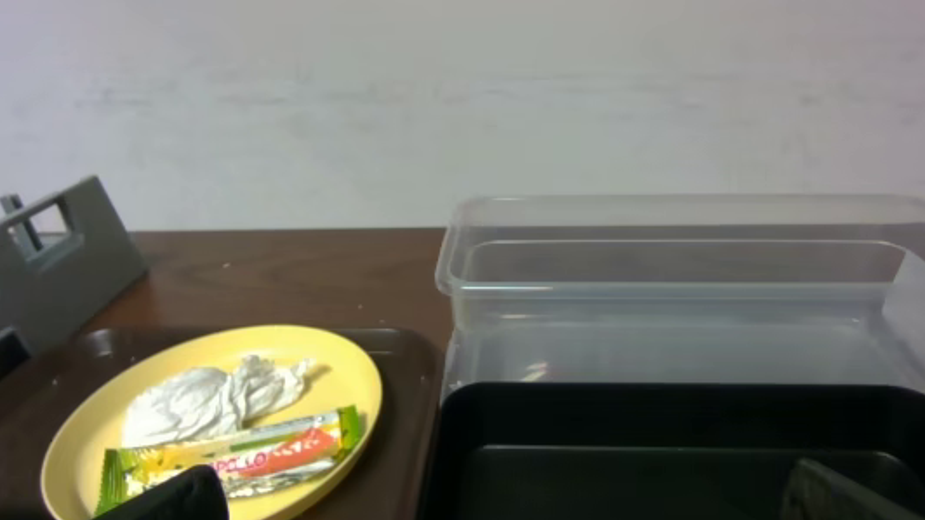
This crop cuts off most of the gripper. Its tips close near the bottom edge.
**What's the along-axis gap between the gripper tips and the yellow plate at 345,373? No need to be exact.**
Measured along the approach axis, the fingertips are short of the yellow plate at 345,373 by 10 inches.

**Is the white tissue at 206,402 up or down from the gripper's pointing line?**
In the tool frame, the vertical direction toward the white tissue at 206,402 is down.

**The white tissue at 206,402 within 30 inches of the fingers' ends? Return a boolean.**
True

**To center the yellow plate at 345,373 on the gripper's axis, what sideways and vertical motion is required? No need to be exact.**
To line the gripper up with the yellow plate at 345,373 in its own frame, it should move 4 inches to the left and 5 inches down.

